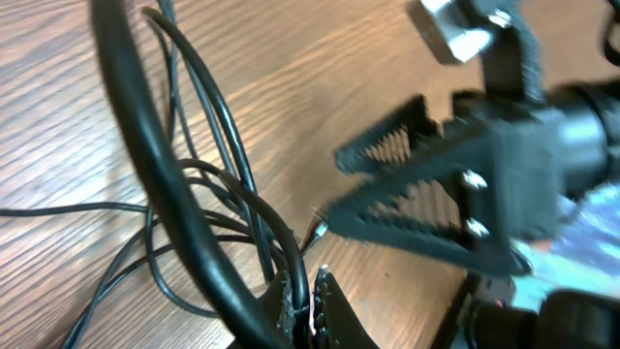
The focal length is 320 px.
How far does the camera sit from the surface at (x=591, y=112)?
0.148m.
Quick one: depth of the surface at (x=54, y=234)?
0.216m.
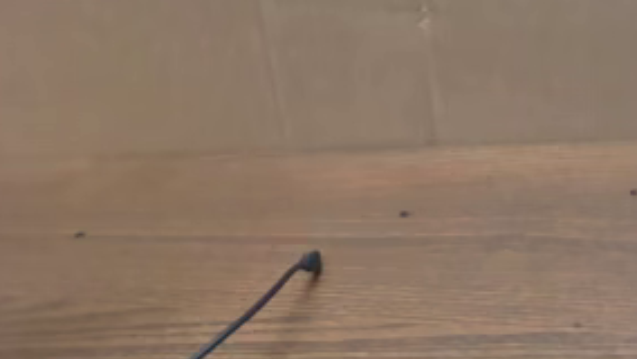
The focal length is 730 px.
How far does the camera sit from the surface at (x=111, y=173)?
0.740m.
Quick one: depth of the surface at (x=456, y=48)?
0.607m.
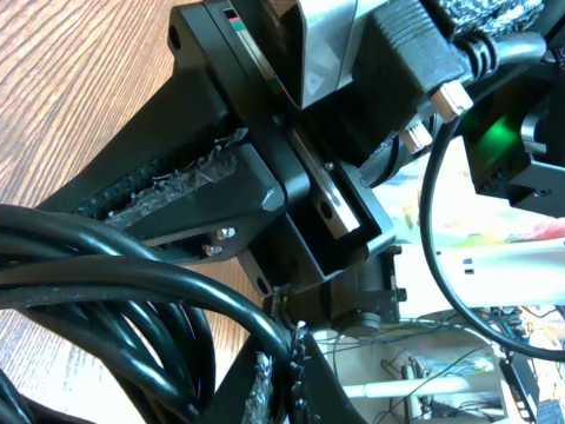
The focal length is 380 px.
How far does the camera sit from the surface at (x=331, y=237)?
0.124m.
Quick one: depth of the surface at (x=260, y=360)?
0.074m.
